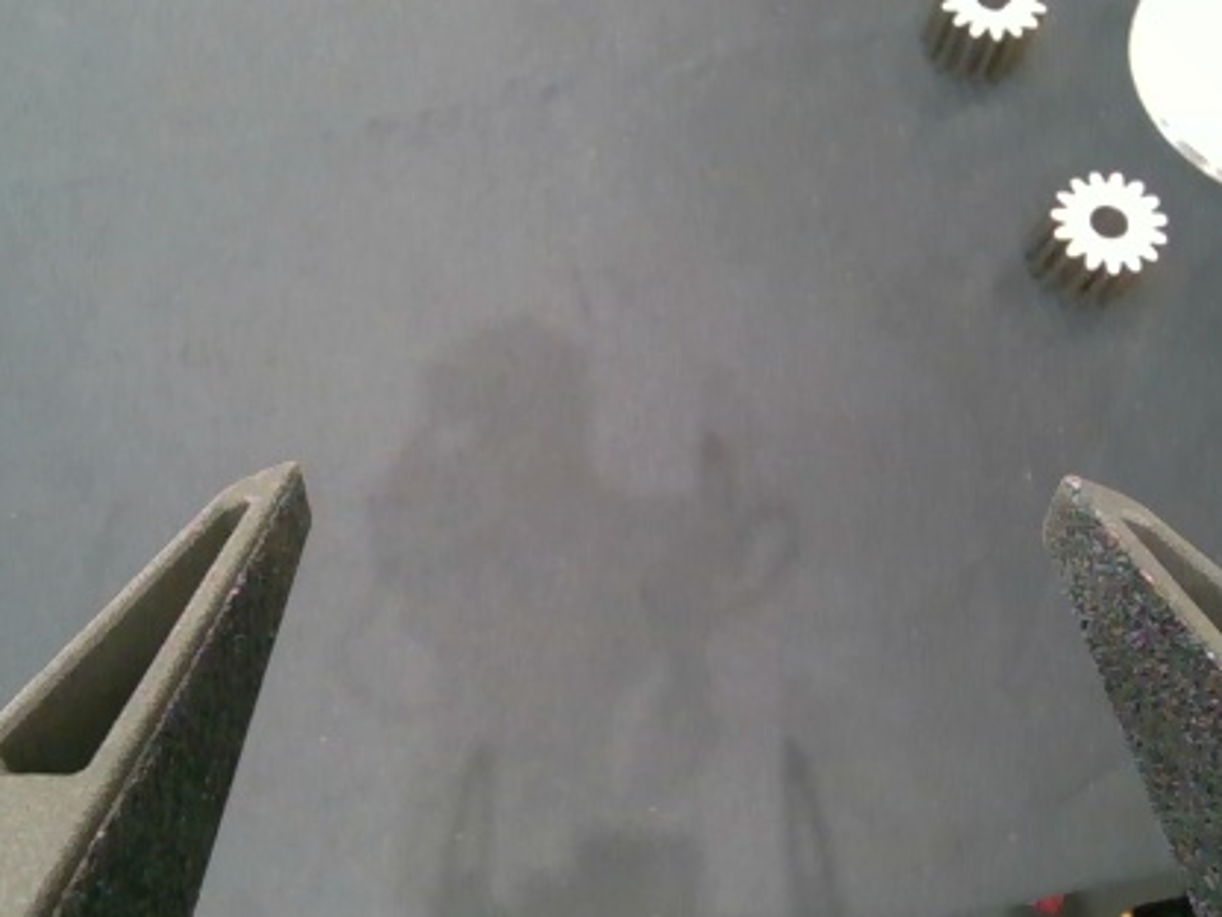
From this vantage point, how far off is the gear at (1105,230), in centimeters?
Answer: 35.8 centimeters from the camera.
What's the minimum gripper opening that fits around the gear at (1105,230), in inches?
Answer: Something like 1.5 inches.
